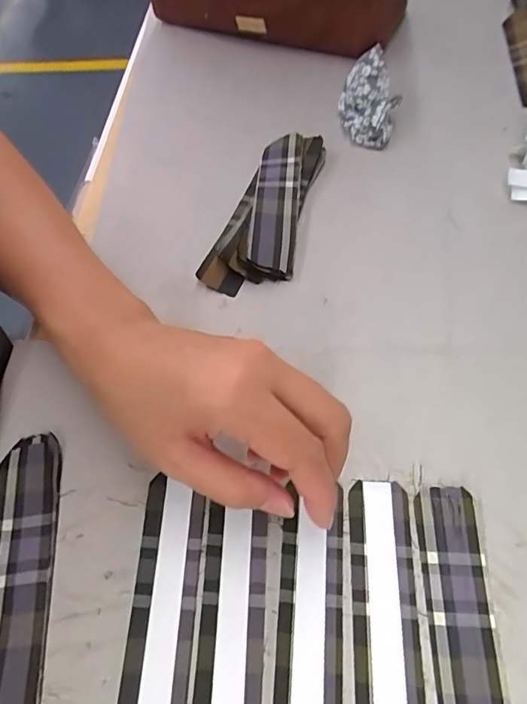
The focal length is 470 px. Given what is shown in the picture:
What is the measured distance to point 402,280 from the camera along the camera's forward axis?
32.1 centimetres

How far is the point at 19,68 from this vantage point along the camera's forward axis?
5.995 ft

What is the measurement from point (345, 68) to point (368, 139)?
0.377ft

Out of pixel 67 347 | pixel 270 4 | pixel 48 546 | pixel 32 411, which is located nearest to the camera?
pixel 67 347

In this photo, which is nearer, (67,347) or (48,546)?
(67,347)

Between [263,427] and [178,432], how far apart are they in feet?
0.121

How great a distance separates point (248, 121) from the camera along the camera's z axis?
51.1cm

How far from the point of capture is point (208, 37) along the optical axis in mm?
476

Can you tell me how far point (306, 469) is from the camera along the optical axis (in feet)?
0.641

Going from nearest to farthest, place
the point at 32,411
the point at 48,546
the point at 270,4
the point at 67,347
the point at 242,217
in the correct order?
the point at 67,347 < the point at 48,546 < the point at 32,411 < the point at 242,217 < the point at 270,4

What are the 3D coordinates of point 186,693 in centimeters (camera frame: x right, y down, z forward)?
(-3.6, 15.9, 22.1)

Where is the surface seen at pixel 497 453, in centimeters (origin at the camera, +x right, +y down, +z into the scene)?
(13.3, 5.7, 26.8)

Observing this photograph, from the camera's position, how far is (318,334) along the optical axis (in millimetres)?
317

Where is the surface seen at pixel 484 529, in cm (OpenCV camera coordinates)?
(11.6, 9.3, 24.8)

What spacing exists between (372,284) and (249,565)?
195mm

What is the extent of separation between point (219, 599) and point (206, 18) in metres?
0.510

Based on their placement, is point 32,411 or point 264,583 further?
point 32,411

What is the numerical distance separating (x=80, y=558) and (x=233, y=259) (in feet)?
0.671

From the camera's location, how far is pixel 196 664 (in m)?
0.226

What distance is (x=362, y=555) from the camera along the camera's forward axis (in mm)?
246

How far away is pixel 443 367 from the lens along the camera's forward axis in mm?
287

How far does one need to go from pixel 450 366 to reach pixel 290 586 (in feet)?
0.511

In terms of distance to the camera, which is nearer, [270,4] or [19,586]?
[19,586]
